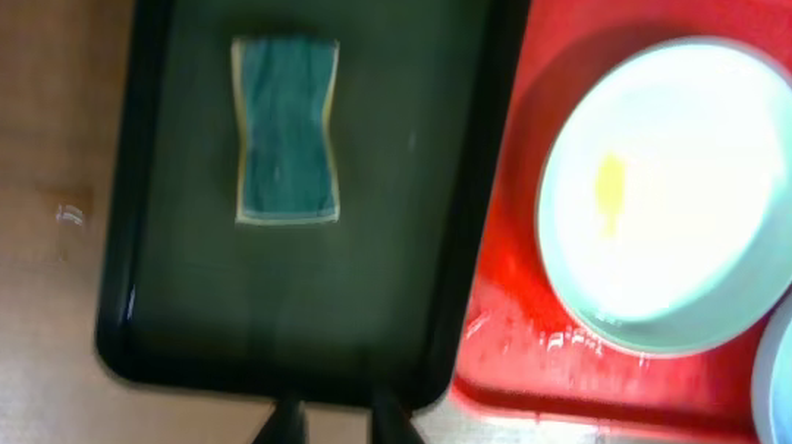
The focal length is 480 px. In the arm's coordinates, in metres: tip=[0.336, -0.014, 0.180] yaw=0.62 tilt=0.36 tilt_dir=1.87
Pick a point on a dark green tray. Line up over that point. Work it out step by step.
Dark green tray: pixel (305, 311)
Going straight down, the gripper lands at: (301, 265)
Offset right in the image ≈ 0.002 m
Offset up in the image ≈ -0.028 m
Image right, in the arm's axes = (cos(yaw), sin(yaw)) = (cos(0.62), sin(0.62)) = (0.814, 0.581)
Image up, in the arm's axes = (-sin(yaw), cos(yaw)) = (-0.581, 0.814)
Move = offset right · image right + offset up · image up = 0.002 · (0.814, 0.581) + (-0.028) · (-0.581, 0.814) = (0.018, -0.022) m
Goal = tip + move = (0.336, -0.014) + (0.018, -0.022) = (0.354, -0.036) m
Distance to move = √(0.018² + (-0.022)²) = 0.028 m
Lined up already (within 0.02 m)? 0.028 ≥ 0.02, so no
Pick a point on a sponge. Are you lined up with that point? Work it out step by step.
Sponge: pixel (283, 65)
Going straight down, the gripper lands at: (301, 265)
Offset right in the image ≈ -0.010 m
Offset up in the image ≈ 0.106 m
Image right, in the arm's axes = (cos(yaw), sin(yaw)) = (cos(0.62), sin(0.62)) = (0.814, 0.581)
Image up, in the arm's axes = (-sin(yaw), cos(yaw)) = (-0.581, 0.814)
Move = offset right · image right + offset up · image up = -0.010 · (0.814, 0.581) + 0.106 · (-0.581, 0.814) = (-0.070, 0.080) m
Goal = tip + move = (0.336, -0.014) + (-0.070, 0.080) = (0.266, 0.066) m
Distance to move = √((-0.070)² + 0.080²) = 0.106 m
Lined up (within 0.02 m)? 0.106 ≥ 0.02, so no
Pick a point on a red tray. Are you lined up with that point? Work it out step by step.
Red tray: pixel (537, 372)
Going straight down, the gripper lands at: (301, 265)
Offset right in the image ≈ 0.155 m
Offset up in the image ≈ -0.072 m
Image right, in the arm's axes = (cos(yaw), sin(yaw)) = (cos(0.62), sin(0.62)) = (0.814, 0.581)
Image up, in the arm's axes = (-sin(yaw), cos(yaw)) = (-0.581, 0.814)
Move = offset right · image right + offset up · image up = 0.155 · (0.814, 0.581) + (-0.072) · (-0.581, 0.814) = (0.168, 0.031) m
Goal = tip + move = (0.336, -0.014) + (0.168, 0.031) = (0.504, 0.017) m
Distance to move = √(0.168² + 0.031²) = 0.171 m
Lined up (within 0.02 m)? 0.171 ≥ 0.02, so no
